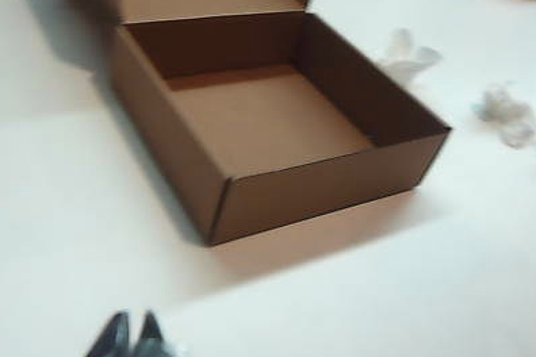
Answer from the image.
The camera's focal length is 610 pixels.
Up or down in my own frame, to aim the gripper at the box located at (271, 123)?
You'd move down.
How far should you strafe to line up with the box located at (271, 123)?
My estimate is 7.2cm right.
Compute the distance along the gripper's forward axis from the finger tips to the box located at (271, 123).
38.8cm forward.
